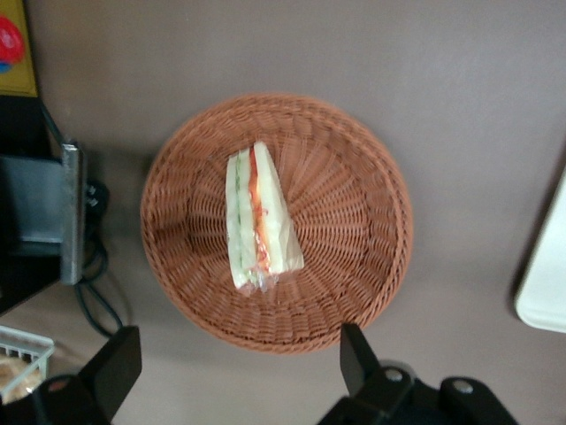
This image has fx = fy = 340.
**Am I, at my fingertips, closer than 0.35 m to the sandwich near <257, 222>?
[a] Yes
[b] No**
[a] Yes

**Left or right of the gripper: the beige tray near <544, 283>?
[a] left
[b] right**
[b] right

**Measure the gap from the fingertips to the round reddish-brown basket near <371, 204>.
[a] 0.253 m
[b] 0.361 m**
[a] 0.253 m

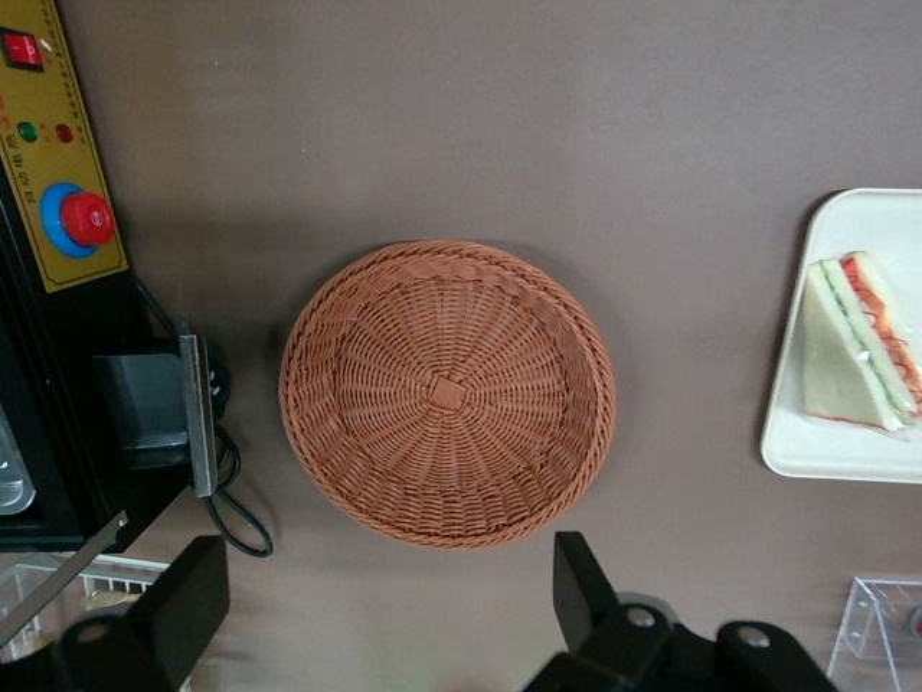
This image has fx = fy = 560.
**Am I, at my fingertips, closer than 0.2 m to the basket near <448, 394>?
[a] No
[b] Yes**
[a] No

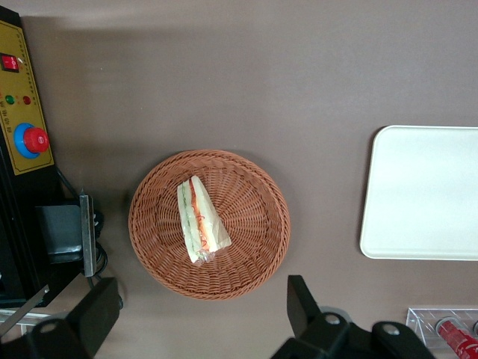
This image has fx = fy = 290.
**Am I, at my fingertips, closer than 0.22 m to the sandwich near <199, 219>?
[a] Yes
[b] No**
[b] No

